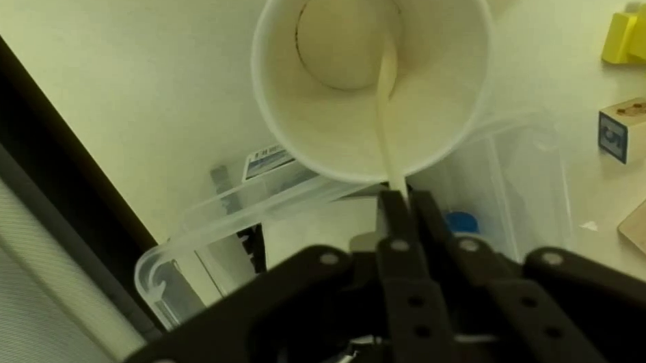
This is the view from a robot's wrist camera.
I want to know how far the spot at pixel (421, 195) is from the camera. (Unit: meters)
0.162 m.
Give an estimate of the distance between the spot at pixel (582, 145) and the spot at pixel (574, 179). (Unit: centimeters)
Roughly 2.9 cm in a straight line.
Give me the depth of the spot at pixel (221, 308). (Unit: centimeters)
Roughly 10.1 cm.
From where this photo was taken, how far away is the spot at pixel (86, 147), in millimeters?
That's 306 mm.
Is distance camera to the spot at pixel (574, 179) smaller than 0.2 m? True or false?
False
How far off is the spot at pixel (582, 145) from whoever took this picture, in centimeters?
About 36.3 cm from the camera.
